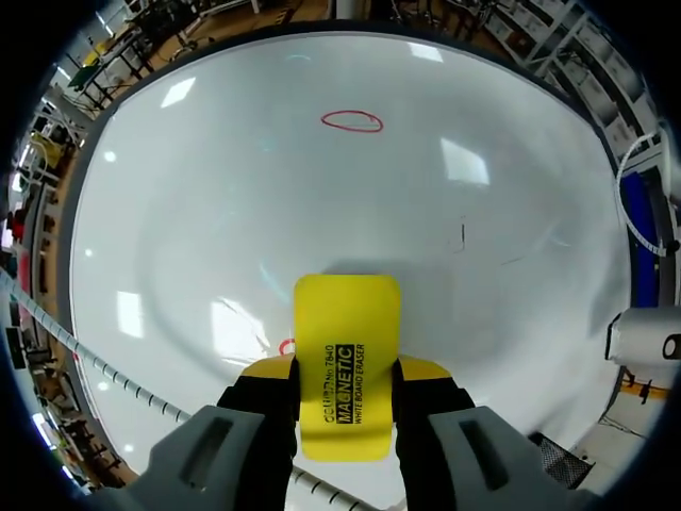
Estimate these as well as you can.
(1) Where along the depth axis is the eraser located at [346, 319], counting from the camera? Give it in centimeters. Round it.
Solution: 9 cm
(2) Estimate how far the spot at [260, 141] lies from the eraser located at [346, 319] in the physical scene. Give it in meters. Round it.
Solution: 0.13 m
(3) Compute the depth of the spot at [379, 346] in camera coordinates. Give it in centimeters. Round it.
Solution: 9 cm
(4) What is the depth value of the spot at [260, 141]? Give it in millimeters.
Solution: 134 mm
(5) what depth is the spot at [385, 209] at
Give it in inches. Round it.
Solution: 5 in
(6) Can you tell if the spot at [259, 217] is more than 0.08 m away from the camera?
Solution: yes
